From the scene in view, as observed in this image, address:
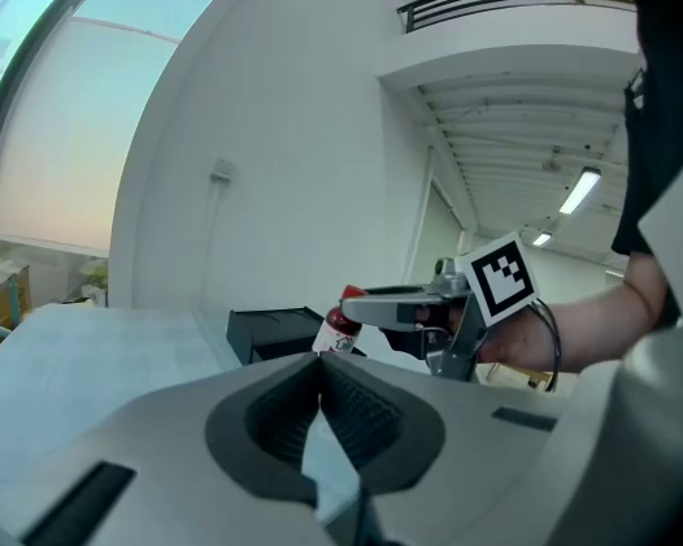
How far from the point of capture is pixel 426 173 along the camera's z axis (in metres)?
1.951

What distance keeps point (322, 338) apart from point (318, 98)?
46.84 inches

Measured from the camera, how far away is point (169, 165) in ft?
1.603

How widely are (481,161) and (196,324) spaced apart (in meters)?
3.313

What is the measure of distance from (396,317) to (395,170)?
1646 mm

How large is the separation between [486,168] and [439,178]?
726 mm

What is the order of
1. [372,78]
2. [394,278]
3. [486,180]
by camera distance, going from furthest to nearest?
[486,180] > [394,278] > [372,78]

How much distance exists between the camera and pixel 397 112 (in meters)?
1.348

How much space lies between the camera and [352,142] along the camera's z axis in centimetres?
108.8

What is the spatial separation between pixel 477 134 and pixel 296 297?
8.328ft

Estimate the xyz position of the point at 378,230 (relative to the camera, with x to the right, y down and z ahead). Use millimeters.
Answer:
(297, -333, 1530)

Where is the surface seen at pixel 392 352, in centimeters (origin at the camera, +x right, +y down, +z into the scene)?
(16.8, 26.0, 61.6)

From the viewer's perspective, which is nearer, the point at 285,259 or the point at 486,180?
the point at 285,259

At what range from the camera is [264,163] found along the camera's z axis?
0.754 meters

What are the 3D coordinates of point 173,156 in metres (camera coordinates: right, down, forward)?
(-0.603, -0.418, 0.487)

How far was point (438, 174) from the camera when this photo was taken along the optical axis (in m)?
2.393

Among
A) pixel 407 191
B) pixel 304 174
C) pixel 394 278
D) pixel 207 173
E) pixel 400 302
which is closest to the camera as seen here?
pixel 400 302

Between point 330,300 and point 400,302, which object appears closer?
point 400,302

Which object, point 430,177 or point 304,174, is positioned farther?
point 430,177

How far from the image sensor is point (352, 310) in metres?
0.199

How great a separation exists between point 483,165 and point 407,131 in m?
1.563

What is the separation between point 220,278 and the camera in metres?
0.764

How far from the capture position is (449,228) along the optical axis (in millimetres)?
3579
